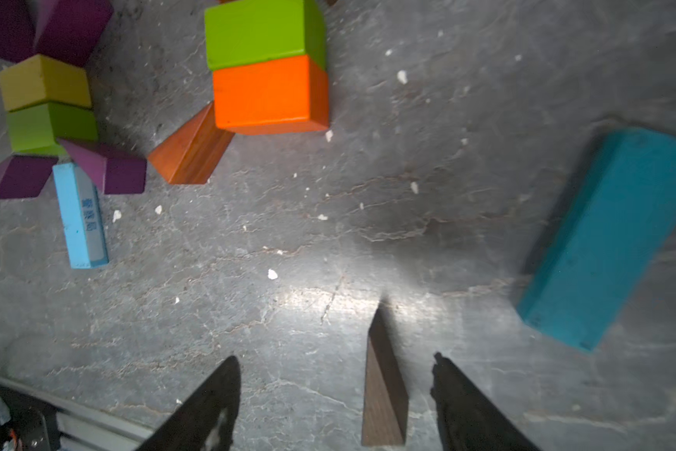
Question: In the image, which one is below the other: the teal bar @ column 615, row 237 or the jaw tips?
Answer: the jaw tips

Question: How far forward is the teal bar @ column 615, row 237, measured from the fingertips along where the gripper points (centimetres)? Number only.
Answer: 3.4

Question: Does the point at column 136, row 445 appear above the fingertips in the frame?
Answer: no

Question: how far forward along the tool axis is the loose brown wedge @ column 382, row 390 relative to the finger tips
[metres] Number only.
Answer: 0.023

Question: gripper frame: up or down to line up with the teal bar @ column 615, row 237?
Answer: up

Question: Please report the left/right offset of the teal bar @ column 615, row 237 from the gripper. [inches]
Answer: 4.5 to the right

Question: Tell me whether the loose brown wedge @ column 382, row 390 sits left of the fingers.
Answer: no

